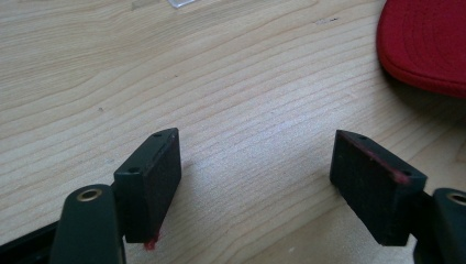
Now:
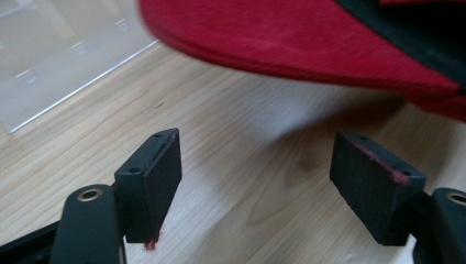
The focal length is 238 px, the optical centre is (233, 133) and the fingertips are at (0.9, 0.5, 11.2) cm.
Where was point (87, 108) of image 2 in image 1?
[252, 3]
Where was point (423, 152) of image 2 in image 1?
out of view
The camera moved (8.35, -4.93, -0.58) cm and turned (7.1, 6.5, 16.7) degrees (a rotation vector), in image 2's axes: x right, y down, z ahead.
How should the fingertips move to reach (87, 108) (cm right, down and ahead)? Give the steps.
Match in image 1: (252, 3)
Lens distortion: small
With the camera's turn undone = (252, 3) rotated by (-7.1, -6.5, -16.7) degrees = (193, 42)
Shift in x = 193 - 87 = 106 px
Pixels from centre = 193 - 233 = -40 px
Depth = (focal length * move right - pixels from centre * move ahead) / shift = (238 * 8.35 - (-40) * (-0.58)) / 106 = (1987.3 - 23.2) / 106 = 1964.1 / 106 = 18.5 cm
Right of the camera ~ -11.5 cm
Down from the camera ~ -2.0 cm
Offset = (right, down, depth) - fingertips = (-11.5, -2.0, 18.5) - (0.9, 0.5, 11.2) = (-12.4, -2.5, 7.3) cm
Between the fingers? no
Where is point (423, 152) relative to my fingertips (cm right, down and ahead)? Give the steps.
Match in image 1: out of view, so can't triangulate
Depth by eye ~ 14.3 cm
Right of the camera = (x - centre x) * depth / focal length = (423 - 233) * 14.3 / 238 = 11.4 cm
Down from the camera = (y - centre y) * depth / focal length = (152 - 133) * 14.3 / 238 = 1.1 cm
Offset = (right, down, depth) - fingertips = (11.4, 1.1, 14.3) - (0.9, 0.5, 11.2) = (10.5, 0.6, 3.1) cm
Between the fingers? no
